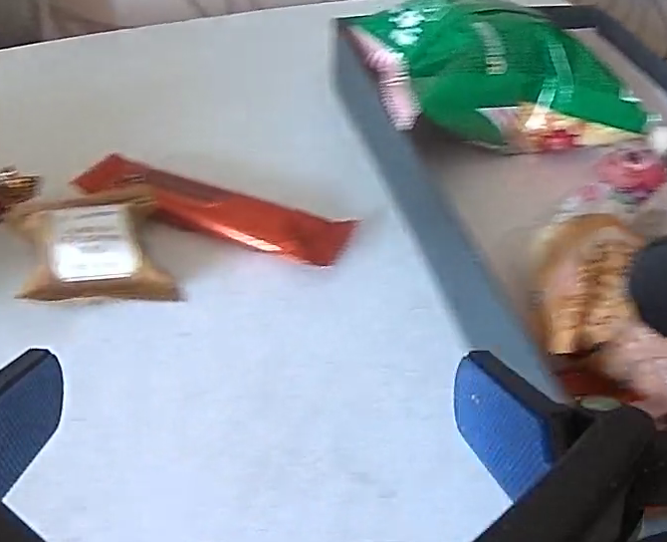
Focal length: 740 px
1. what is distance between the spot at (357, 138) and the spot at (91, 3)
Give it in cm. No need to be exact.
roughly 31 cm
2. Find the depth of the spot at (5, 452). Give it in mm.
roughly 108 mm
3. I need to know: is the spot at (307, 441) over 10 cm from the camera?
yes
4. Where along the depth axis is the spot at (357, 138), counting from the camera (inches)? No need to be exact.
roughly 14 in
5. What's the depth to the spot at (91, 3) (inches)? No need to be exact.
roughly 22 in
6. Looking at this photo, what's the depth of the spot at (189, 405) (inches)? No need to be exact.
roughly 10 in
